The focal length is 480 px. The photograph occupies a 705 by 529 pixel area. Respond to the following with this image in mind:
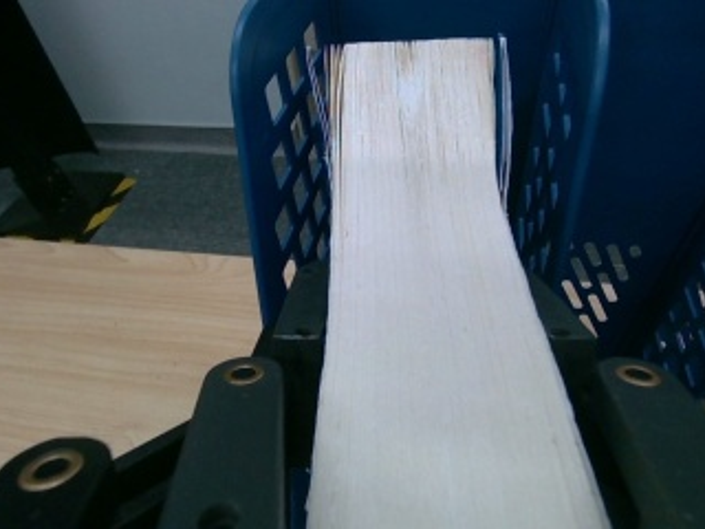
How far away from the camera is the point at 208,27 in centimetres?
132.2

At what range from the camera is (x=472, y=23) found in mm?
172

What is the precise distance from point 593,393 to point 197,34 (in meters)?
1.51

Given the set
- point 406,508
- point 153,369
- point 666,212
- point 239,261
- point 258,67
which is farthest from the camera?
point 239,261

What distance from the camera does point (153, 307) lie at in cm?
41.8

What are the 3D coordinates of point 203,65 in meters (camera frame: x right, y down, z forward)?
(-0.434, -0.584, 1.409)

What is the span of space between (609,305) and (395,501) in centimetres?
24.6

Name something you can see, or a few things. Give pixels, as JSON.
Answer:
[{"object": "book", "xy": [432, 254]}, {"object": "blue file rack", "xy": [278, 166]}]

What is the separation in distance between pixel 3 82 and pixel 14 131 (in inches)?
4.67

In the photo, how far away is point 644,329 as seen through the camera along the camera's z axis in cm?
25.6

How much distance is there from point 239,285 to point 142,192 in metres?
1.23

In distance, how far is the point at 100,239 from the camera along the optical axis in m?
1.38

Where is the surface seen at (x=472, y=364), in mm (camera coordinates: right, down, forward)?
(19, 16, 75)

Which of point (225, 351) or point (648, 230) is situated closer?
point (648, 230)

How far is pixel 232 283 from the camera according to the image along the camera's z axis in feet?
1.40

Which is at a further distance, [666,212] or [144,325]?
[144,325]

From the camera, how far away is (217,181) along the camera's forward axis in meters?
1.50

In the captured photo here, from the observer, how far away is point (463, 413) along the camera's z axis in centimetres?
7.0
